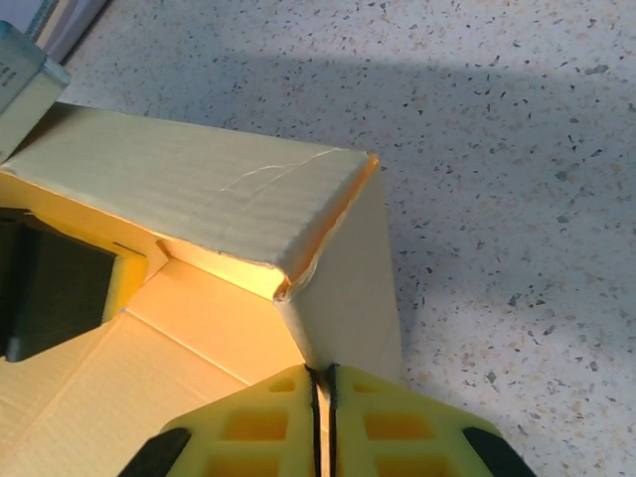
(1) How much up or down, in end-effector terms, separates the jaws' aim from the box at x=259, y=231 (cm)?
Solution: 3.9 up
(2) Tell me which way, left or right, the TCP should go for the box at x=259, y=231.
Solution: left
(3) Checking: how far is the box at x=259, y=231 from my camera right now (cm)? Number only.
Solution: 8.0
